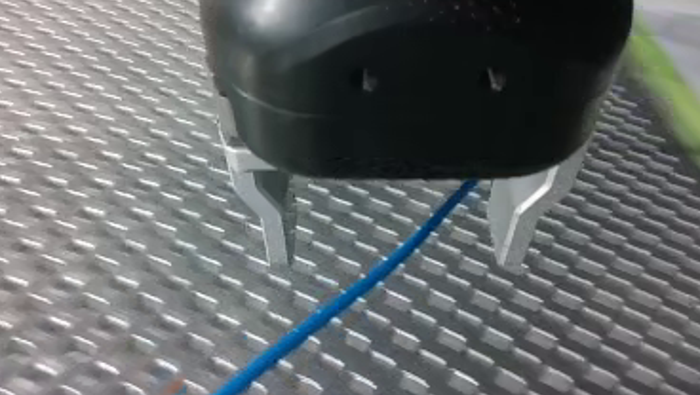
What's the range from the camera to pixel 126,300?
22.4cm or so.
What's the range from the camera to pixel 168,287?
23.1cm or so.
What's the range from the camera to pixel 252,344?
21.8cm or so.
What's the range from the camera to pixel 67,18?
37.7cm or so.
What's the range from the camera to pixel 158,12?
40.0cm or so.
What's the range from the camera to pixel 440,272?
25.9cm or so.
